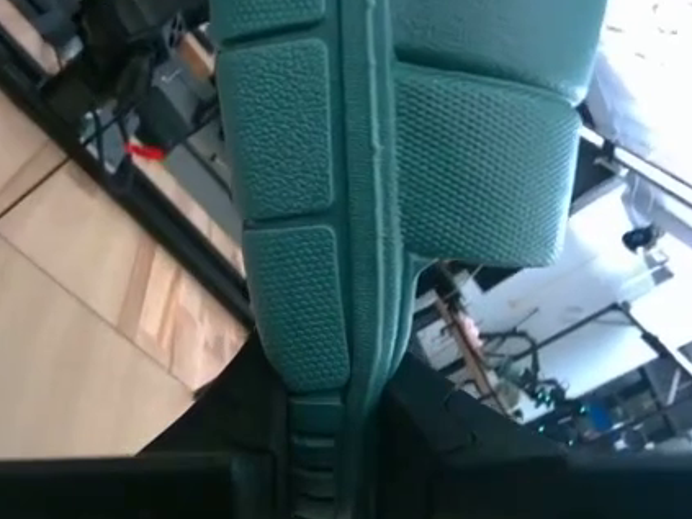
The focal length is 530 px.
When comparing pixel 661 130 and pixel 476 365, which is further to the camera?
pixel 661 130

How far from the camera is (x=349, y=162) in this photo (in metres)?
0.07

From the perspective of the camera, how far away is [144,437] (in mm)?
341

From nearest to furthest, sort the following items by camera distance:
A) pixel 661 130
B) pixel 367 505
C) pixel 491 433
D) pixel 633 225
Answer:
pixel 491 433 → pixel 367 505 → pixel 661 130 → pixel 633 225

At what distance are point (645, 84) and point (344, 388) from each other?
4797 mm

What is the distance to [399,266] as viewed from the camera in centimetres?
7.9

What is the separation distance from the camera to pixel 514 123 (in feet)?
0.26

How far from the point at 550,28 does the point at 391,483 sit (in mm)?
69

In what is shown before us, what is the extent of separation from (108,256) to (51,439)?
25.6 cm

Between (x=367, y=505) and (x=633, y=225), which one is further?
(x=633, y=225)

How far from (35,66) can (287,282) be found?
1.946 feet

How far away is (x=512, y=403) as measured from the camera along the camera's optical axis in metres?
3.52

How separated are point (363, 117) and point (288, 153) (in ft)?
0.04

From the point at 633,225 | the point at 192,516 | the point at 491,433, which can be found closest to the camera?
the point at 192,516

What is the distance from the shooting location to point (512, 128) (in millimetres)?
80

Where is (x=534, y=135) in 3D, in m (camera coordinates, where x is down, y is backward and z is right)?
(-0.018, -0.082, 0.027)

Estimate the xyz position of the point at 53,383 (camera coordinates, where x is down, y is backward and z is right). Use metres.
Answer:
(0.073, -0.294, -0.171)

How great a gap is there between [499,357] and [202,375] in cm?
353.8

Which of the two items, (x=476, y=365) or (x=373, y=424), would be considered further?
(x=476, y=365)

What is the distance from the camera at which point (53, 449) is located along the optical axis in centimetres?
27.1

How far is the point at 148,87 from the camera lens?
0.52 metres

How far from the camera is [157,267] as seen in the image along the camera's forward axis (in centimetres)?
57.1

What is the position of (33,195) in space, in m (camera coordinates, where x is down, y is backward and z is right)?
(-0.057, -0.444, -0.279)
